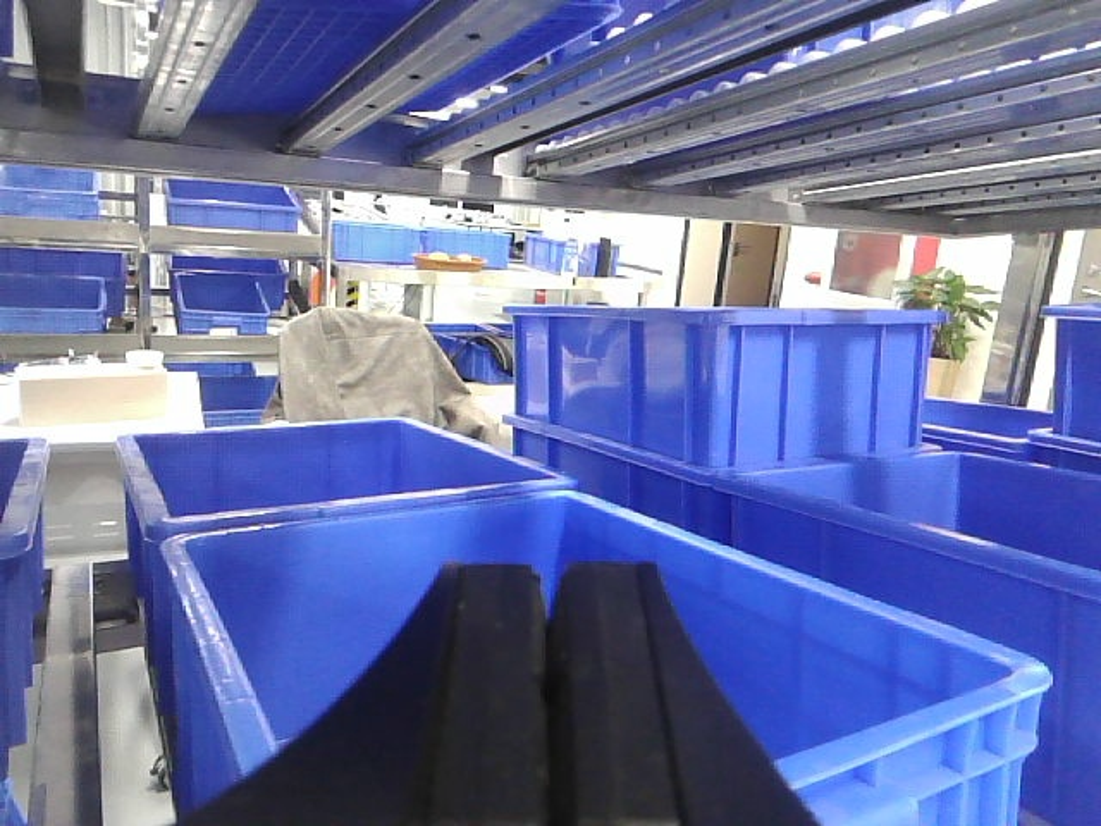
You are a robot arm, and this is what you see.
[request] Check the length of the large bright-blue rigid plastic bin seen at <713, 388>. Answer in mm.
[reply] Estimated 497 mm.
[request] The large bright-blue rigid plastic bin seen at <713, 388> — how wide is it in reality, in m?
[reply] Maybe 0.150 m.
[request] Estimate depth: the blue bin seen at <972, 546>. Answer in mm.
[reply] It's about 572 mm away.
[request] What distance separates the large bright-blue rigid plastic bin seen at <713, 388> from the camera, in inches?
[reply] I'd say 32.0 in.
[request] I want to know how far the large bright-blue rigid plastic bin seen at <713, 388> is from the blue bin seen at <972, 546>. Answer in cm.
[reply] It's about 28.8 cm.
